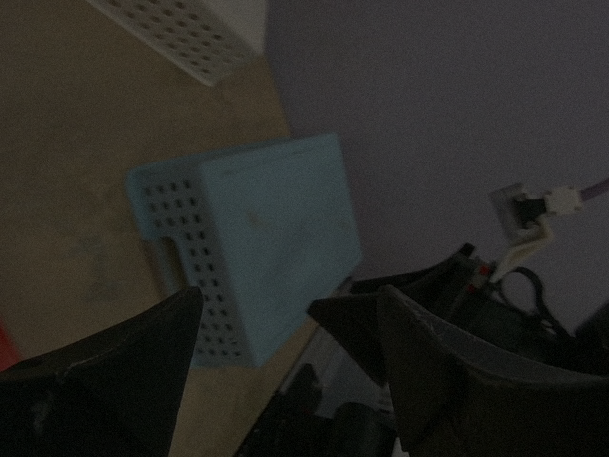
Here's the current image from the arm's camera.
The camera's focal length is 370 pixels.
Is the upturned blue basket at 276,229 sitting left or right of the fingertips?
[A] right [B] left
[B] left
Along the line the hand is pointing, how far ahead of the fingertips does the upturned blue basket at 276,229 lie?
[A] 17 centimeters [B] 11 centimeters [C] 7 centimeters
[A] 17 centimeters
